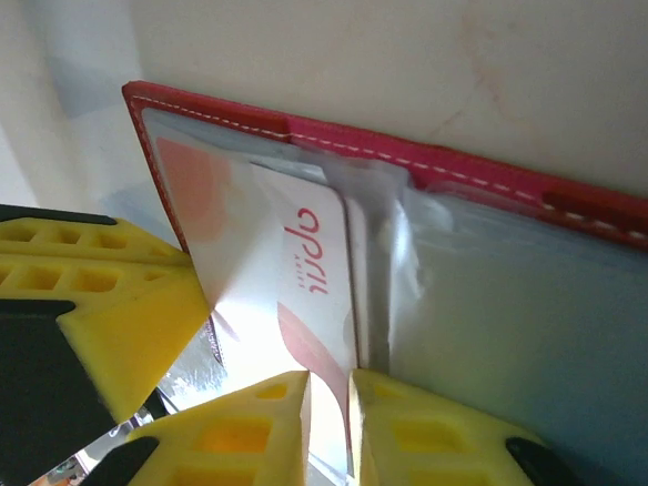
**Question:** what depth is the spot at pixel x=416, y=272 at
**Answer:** It's roughly 6.8 centimetres from the lens.

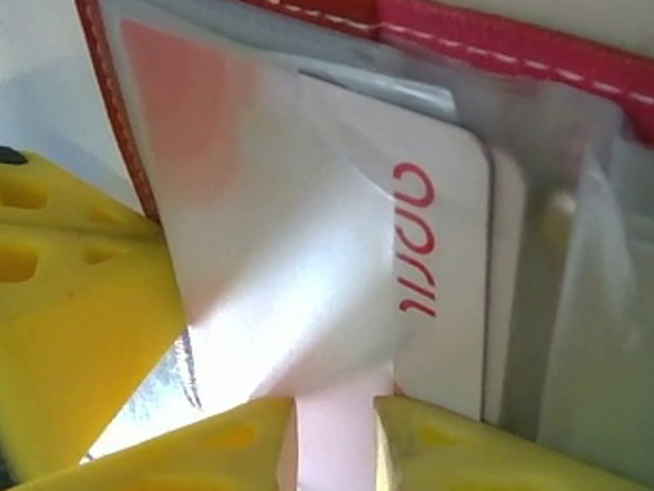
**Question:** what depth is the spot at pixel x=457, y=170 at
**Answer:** It's roughly 7.0 centimetres from the lens.

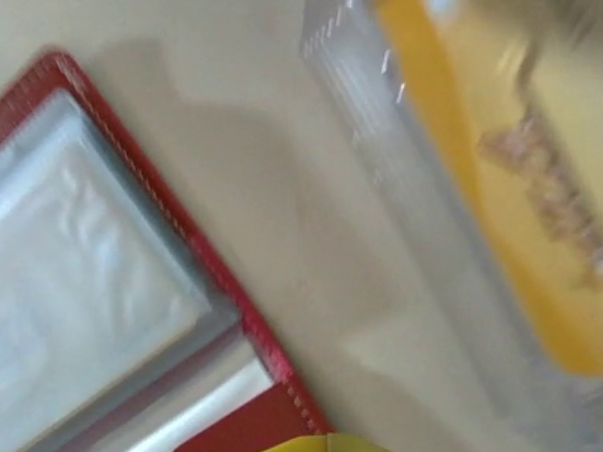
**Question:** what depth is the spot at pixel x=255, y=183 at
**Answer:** It's roughly 14.4 centimetres from the lens.

